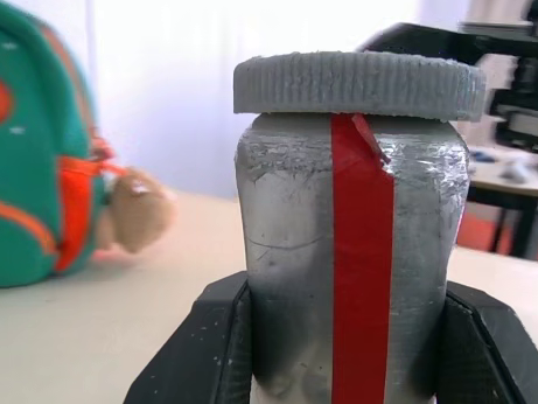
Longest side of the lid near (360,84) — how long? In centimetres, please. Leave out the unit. 4.2
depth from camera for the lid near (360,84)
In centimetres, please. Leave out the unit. 7.0
